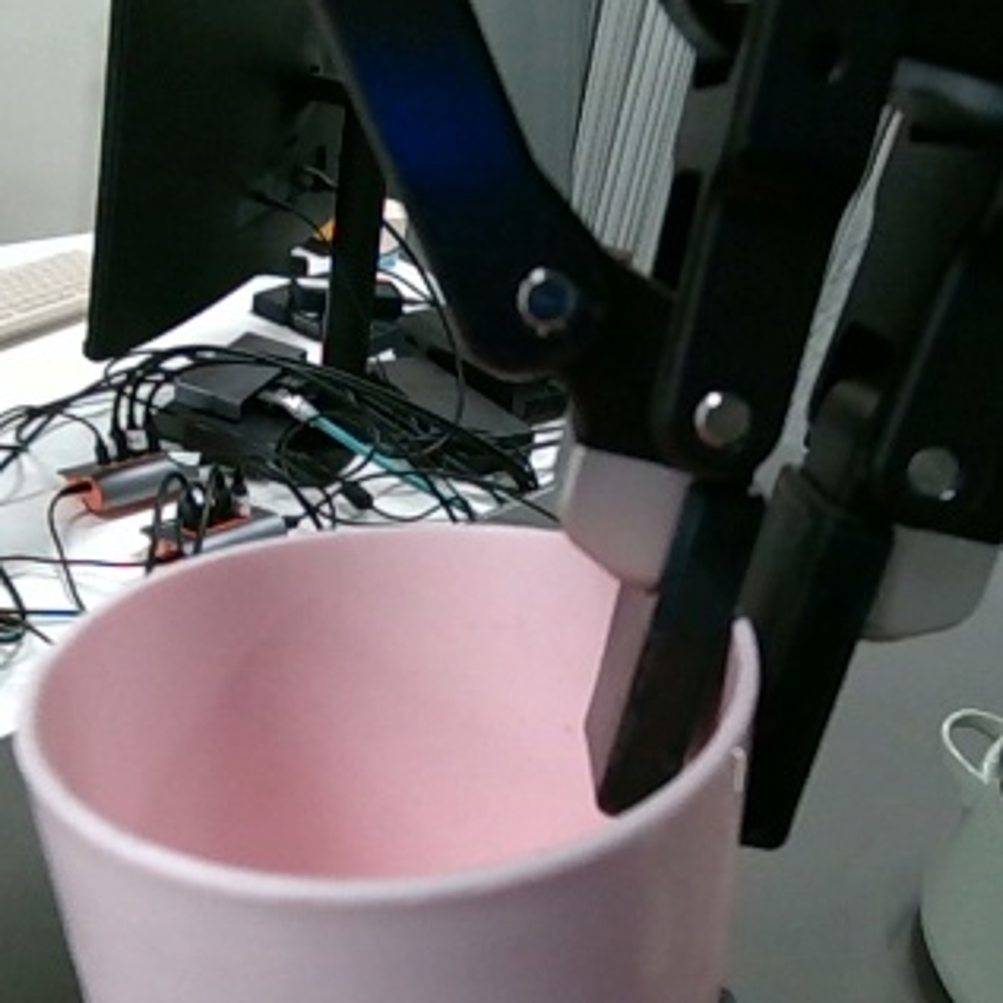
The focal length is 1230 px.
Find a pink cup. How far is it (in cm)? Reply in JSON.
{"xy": [403, 985], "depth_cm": 8.4}
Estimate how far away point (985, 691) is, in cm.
100.4
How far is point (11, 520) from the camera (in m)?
0.923
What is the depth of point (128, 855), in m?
0.086
